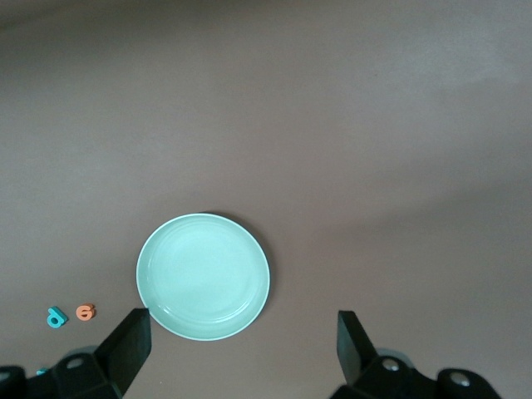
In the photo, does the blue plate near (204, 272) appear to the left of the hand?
yes
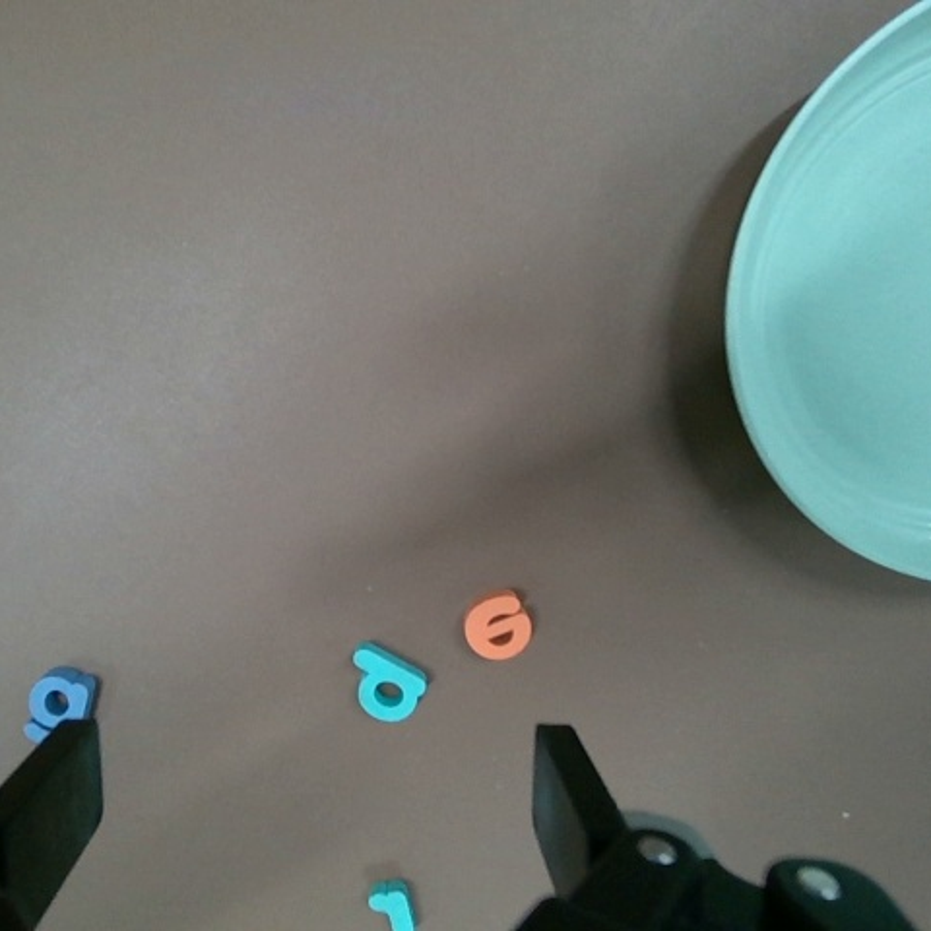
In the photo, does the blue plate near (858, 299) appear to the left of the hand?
no
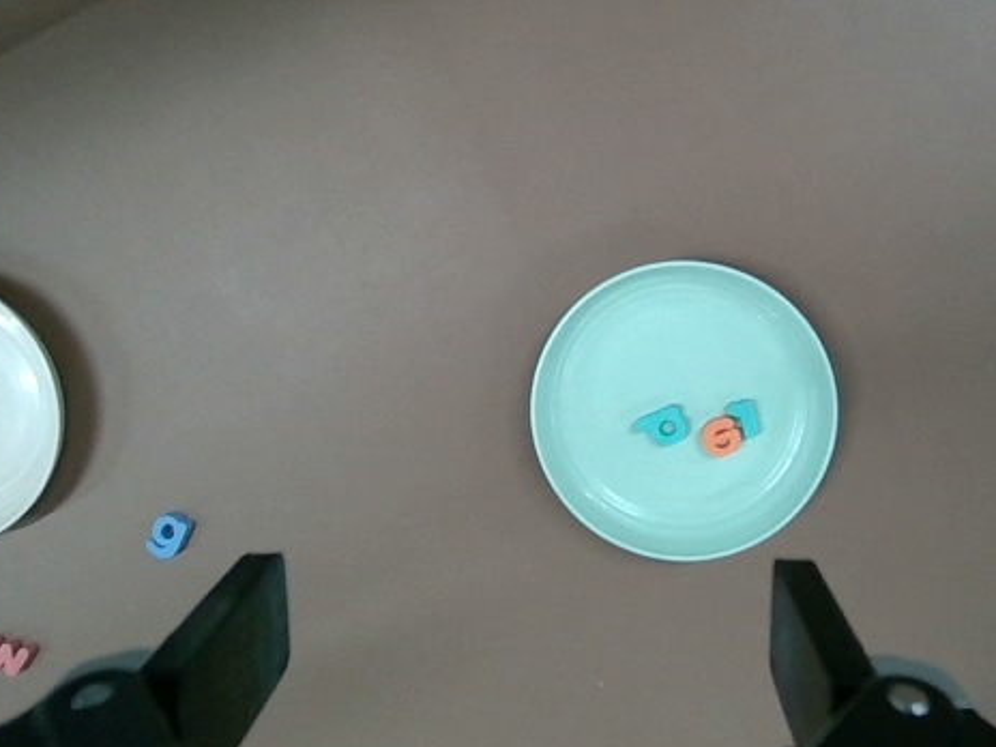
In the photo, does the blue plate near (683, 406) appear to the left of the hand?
no
